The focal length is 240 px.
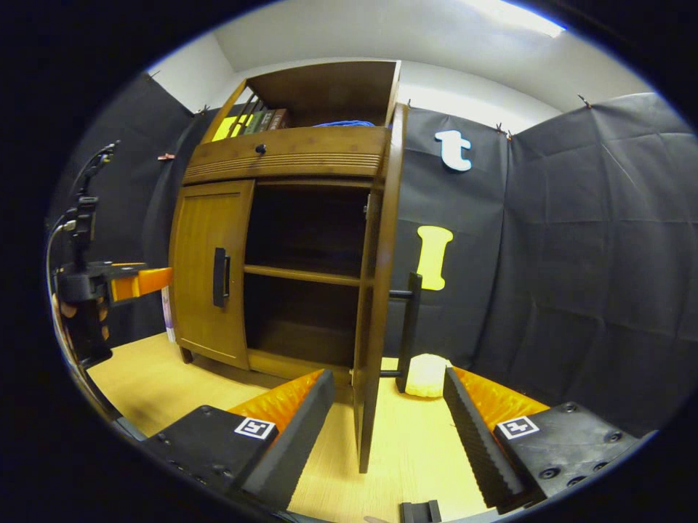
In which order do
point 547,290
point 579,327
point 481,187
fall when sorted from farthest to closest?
1. point 481,187
2. point 547,290
3. point 579,327

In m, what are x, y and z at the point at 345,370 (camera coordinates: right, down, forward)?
(-0.021, 0.327, 0.559)

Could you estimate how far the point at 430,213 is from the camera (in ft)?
3.120

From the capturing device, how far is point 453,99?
38.26 inches

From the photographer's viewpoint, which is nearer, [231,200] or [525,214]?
[231,200]

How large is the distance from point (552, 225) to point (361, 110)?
925mm

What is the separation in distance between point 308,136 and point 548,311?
0.986 meters

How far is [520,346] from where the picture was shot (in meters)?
0.708

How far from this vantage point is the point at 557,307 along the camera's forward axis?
1.846 feet

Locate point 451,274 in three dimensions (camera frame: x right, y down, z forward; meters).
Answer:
(0.448, 0.063, 0.956)

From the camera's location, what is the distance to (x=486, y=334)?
3.042ft

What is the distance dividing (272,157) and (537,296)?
3.329 ft

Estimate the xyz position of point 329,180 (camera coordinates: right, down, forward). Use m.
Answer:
(-0.047, -0.193, 0.466)

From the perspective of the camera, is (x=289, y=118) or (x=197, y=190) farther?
(x=289, y=118)

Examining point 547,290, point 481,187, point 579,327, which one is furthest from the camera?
point 481,187

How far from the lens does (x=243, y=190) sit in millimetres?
474

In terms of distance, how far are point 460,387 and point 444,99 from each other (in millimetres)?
1537

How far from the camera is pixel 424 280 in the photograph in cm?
97.0

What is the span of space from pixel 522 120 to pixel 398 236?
1.256 m

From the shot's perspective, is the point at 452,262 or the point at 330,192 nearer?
the point at 330,192

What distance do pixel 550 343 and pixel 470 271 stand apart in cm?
51.6

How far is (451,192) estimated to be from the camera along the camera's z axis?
3.077 ft

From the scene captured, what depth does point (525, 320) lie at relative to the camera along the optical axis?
71.3 cm
